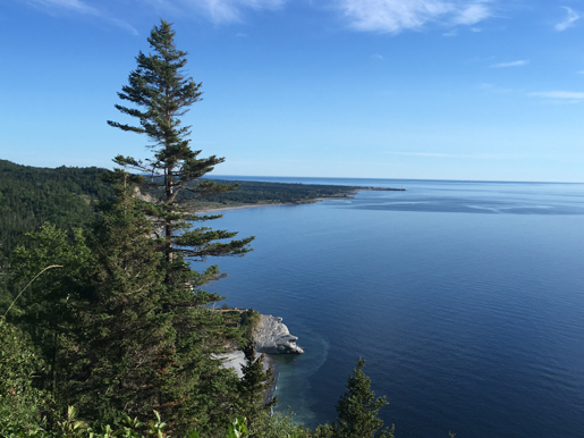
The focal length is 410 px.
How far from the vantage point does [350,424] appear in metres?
26.2

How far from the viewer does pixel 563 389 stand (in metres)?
42.7

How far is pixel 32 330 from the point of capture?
31617 mm

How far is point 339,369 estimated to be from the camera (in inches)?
2022

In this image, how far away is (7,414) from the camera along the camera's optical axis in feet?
18.7

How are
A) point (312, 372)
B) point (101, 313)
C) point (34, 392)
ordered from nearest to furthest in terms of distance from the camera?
point (34, 392) < point (101, 313) < point (312, 372)

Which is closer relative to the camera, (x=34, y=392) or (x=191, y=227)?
(x=34, y=392)

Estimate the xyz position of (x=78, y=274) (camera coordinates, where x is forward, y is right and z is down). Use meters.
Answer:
(17.66, -8.85, 2.28)

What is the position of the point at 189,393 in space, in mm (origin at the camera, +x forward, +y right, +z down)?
(19246, -4618, 7946)

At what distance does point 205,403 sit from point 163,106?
54.1 feet

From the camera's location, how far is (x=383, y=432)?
1169 inches

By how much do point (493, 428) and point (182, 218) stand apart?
35320mm

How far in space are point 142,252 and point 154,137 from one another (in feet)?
29.4

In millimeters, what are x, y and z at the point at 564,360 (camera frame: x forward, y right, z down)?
(47901, 32940, 17070)

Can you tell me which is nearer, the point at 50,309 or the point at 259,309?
the point at 50,309

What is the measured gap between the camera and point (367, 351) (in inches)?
2119

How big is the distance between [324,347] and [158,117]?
1695 inches

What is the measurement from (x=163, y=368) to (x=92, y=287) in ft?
14.9

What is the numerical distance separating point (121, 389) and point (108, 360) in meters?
1.28

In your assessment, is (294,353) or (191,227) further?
(294,353)

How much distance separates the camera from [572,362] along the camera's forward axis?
47.3 metres

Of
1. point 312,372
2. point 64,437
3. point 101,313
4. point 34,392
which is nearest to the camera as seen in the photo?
point 64,437

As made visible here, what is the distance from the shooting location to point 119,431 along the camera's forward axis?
4102 mm
